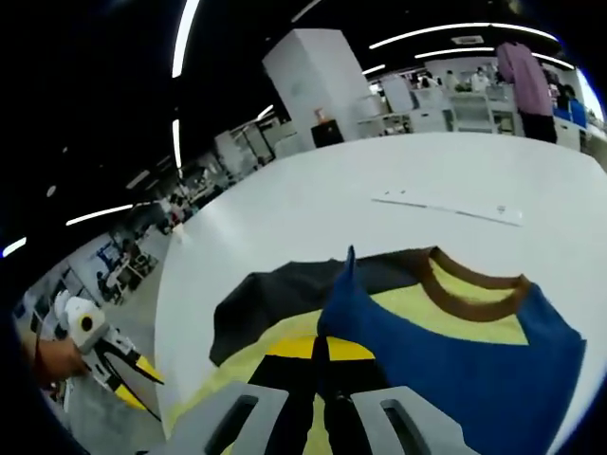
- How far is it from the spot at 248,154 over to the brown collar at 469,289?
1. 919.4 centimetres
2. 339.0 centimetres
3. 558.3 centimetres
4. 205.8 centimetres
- 3
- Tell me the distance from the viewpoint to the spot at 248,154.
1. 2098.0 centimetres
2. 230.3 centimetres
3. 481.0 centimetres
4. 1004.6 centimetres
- 3
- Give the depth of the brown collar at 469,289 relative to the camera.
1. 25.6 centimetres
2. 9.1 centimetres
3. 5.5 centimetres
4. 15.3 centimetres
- 4
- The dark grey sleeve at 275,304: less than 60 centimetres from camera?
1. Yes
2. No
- 1
